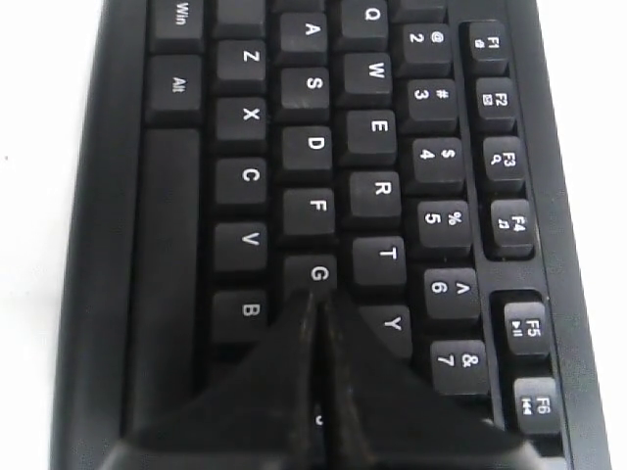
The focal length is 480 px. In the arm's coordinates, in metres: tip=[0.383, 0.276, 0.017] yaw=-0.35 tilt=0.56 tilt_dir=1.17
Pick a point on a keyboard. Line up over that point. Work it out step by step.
Keyboard: pixel (362, 147)
Where the gripper would land: (317, 348)
Gap right in the image ≈ 0.012 m
Gap up in the image ≈ 0.057 m
Image right, in the arm's axes = (cos(yaw), sin(yaw)) = (cos(-0.35), sin(-0.35)) = (0.939, -0.343)
Image up, in the arm's axes = (-sin(yaw), cos(yaw)) = (0.343, 0.939)
Move = gap right · image right + gap up · image up = 0.012 · (0.939, -0.343) + 0.057 · (0.343, 0.939) = (0.031, 0.049) m
New position = tip + move = (0.383, 0.276) + (0.031, 0.049) = (0.414, 0.325) m
Distance to move = √(0.031² + 0.049²) = 0.058 m
Lined up to begin with (within 0.02 m)? 0.058 ≥ 0.02, so no
